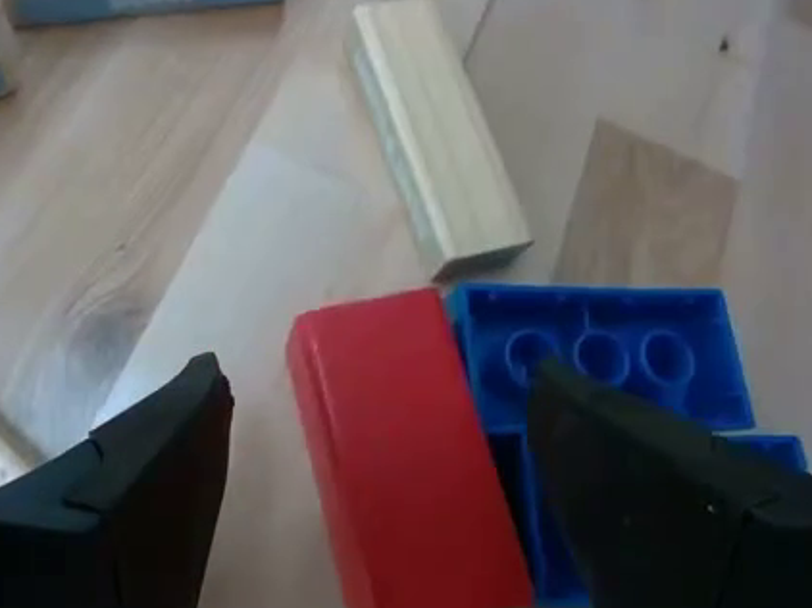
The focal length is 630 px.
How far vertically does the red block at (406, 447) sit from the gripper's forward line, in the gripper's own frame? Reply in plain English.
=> Target offset 12 millimetres down.
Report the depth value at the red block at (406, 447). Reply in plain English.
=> About 114 millimetres from the camera.
